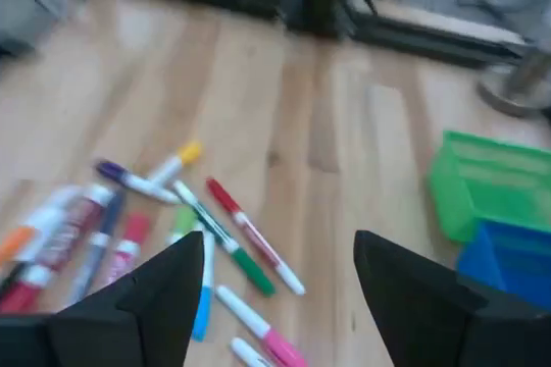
Suppose the image is rotated so its left edge becomes the top edge. Would the pink highlighter located at (261, 331) be above or below the blue-capped marker located at (100, 238)? Below.
If this image were rotated 180 degrees, on which side of the pink marker located at (128, 251) would the pink highlighter located at (261, 331) be, right or left? Left.
If you push the blue-capped marker located at (100, 238) toward the centre of the photo, on which side of it are you, right or left? Left.
Looking from the bottom of the picture upward, is the pink marker located at (128, 251) seen later than the pink highlighter located at (261, 331)? Yes.
Suppose the image is mirrored so that its left and right trade places. Is the pink marker located at (128, 251) then on the left or right side? Right.
Cropping away the lower part of the picture bit by bit, which of the pink highlighter located at (261, 331) or the blue-capped marker located at (100, 238) is the last to remain? The blue-capped marker.
